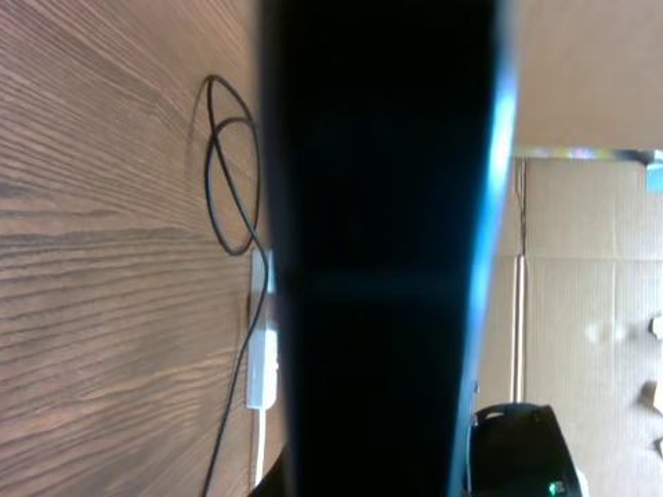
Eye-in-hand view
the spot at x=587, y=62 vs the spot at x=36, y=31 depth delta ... 31.2 cm.
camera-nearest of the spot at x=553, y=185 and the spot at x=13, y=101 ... The spot at x=13, y=101.
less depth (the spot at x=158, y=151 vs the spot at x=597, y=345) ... The spot at x=158, y=151.
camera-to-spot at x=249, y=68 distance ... 55.0 cm.
